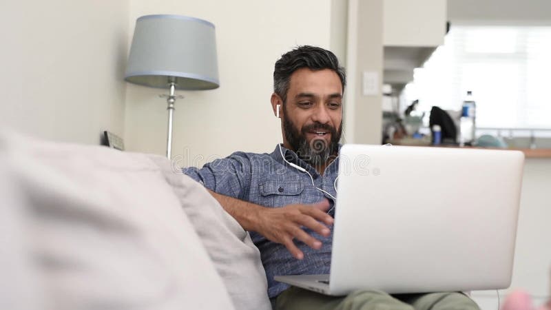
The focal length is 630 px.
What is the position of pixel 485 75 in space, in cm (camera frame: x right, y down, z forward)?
(204, -77, 609)

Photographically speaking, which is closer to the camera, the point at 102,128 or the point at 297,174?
the point at 297,174

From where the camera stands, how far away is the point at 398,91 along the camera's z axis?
222 inches

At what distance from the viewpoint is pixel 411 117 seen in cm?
486

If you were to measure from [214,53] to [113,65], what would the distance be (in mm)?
414

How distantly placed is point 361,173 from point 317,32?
1.74 metres

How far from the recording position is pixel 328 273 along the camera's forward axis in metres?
1.64

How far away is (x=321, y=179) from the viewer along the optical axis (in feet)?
6.11

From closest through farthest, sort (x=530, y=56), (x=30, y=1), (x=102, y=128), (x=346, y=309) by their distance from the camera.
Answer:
(x=346, y=309)
(x=30, y=1)
(x=102, y=128)
(x=530, y=56)

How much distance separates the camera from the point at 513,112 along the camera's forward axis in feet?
19.8

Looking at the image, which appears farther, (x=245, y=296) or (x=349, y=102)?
(x=349, y=102)

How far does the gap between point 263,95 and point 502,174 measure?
1661 mm

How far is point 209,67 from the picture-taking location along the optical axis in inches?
99.1

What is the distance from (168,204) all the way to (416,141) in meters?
3.61

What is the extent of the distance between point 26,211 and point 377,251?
790mm

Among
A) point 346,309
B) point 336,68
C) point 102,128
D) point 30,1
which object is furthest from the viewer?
point 102,128

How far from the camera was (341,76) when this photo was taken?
6.81ft

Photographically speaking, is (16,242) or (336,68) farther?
(336,68)

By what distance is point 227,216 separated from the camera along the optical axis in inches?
52.7

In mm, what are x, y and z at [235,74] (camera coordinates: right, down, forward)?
(-180, -367, 2838)

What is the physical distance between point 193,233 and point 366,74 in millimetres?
3199

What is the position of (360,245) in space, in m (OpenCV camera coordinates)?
(0.16, 0.18, 1.21)

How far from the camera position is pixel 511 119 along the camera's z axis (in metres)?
6.03
